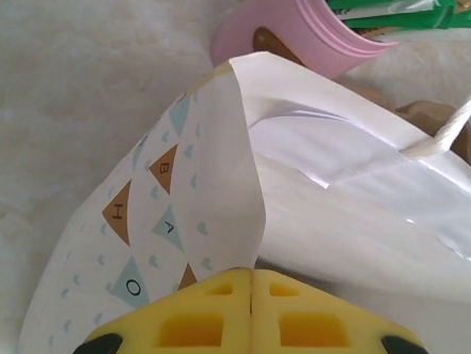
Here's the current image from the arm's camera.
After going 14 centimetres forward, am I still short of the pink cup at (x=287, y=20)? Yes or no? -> Yes
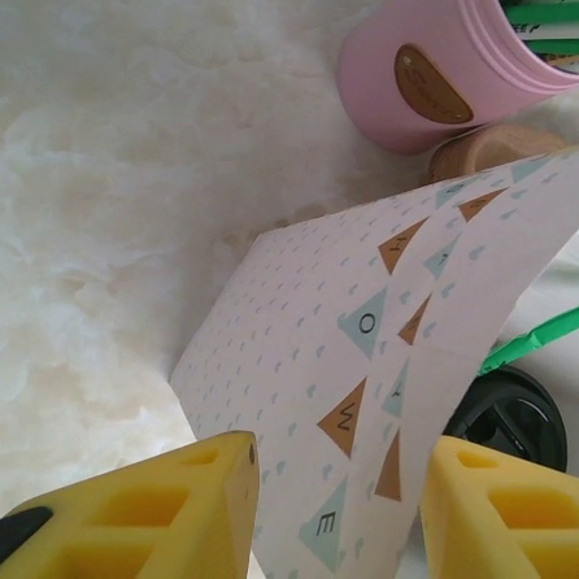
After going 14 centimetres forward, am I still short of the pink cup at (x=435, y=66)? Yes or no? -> Yes
